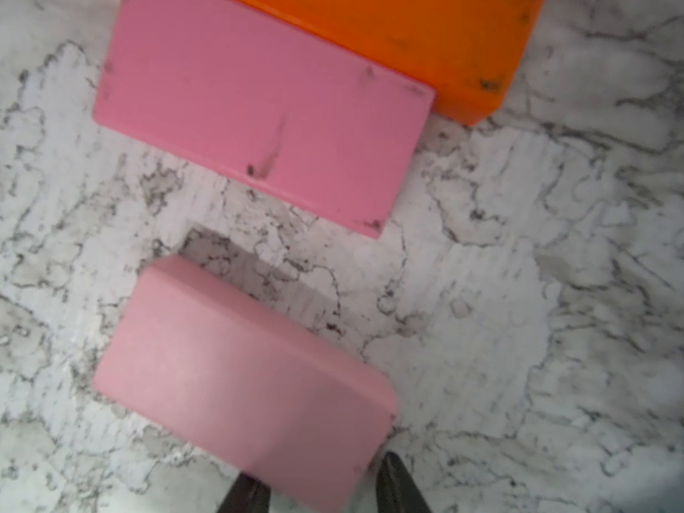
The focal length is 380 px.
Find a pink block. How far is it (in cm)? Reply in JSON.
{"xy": [223, 85], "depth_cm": 7.1}
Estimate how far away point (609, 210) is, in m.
0.087
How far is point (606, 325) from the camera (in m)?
0.091
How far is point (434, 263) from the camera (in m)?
0.090
